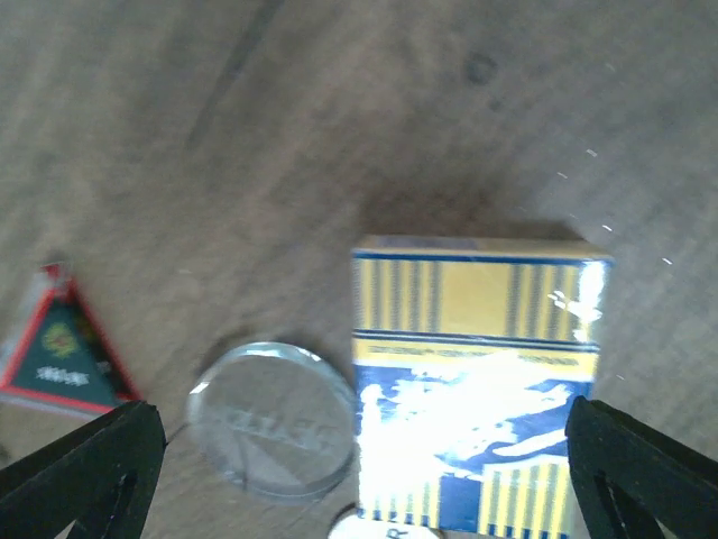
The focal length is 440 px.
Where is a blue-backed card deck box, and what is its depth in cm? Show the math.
Location: (477, 330)
Edge pixels: (357, 384), (589, 391)
Size in the image = sqrt((589 - 357)^2 + (391 - 384)^2) = 232 px
True size: about 6.3 cm
Depth = focal length * true size / size in the image = 440 * 6.3 / 232 = 11.9 cm
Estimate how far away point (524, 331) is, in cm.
11.5
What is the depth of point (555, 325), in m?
0.11
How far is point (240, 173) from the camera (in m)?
0.14
